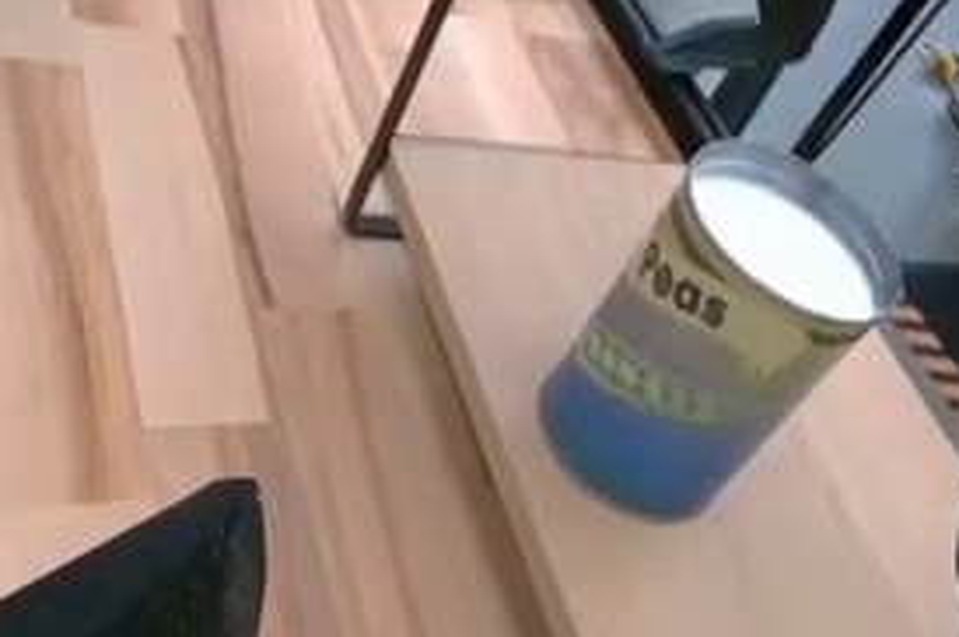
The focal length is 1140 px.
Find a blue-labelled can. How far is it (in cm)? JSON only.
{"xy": [754, 288], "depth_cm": 28.8}
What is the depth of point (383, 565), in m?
0.358
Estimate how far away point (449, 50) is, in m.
0.567
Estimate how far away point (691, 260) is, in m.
0.297
